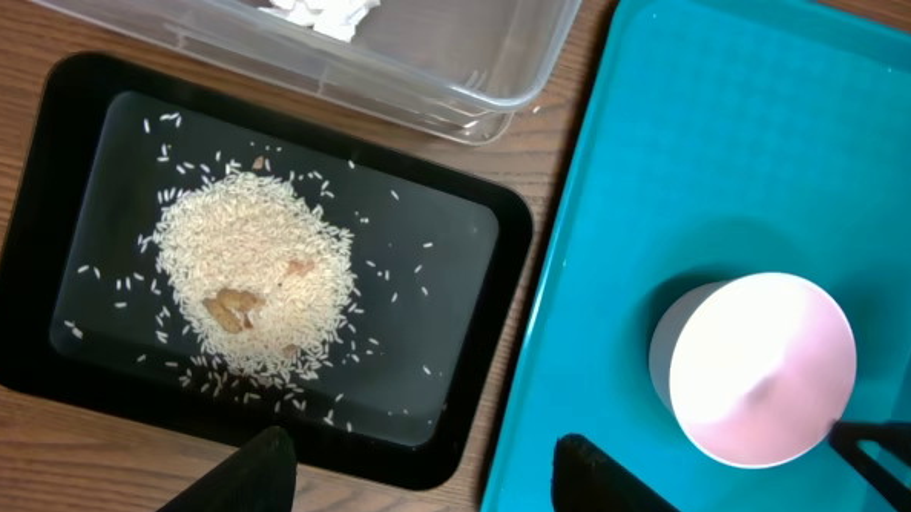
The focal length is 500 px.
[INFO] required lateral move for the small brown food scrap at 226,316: Left
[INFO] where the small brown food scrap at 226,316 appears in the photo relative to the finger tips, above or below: Above
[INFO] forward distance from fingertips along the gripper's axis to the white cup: 204mm
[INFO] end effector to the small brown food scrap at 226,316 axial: 192mm
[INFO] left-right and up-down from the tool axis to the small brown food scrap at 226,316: 123mm left / 84mm down
